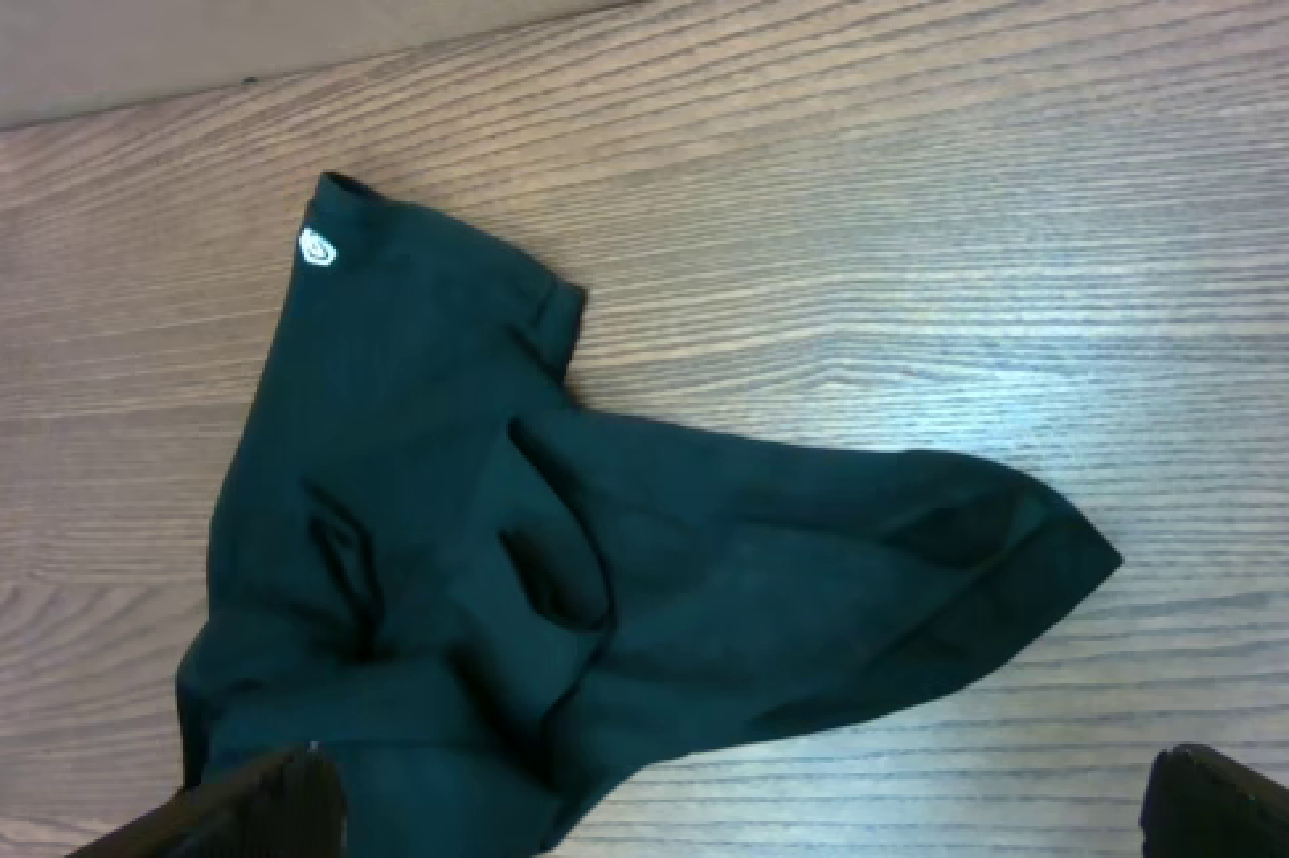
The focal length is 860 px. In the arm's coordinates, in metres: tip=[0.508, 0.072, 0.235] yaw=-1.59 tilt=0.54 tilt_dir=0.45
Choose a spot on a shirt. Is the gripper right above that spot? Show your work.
Shirt: pixel (512, 583)
Spot straight below the gripper: (903, 599)
Offset right in the image ≈ -0.152 m
Offset up in the image ≈ 0.001 m
Image right, in the arm's axes = (cos(yaw), sin(yaw)) = (cos(-1.59), sin(-1.59)) = (-0.019, -1.000)
Image up, in the arm's axes = (-sin(yaw), cos(yaw)) = (1.000, -0.019)
Move = offset right × image right + offset up × image up = -0.152 × (-0.019, -1.000) + 0.001 × (1.000, -0.019) = (0.004, 0.152) m
Goal = tip + move = (0.508, 0.072) + (0.004, 0.152) = (0.512, 0.224) m
Distance to move = √(0.004² + 0.152²) = 0.152 m
Lined up (within 0.02 m)? 0.152 ≥ 0.02, so no
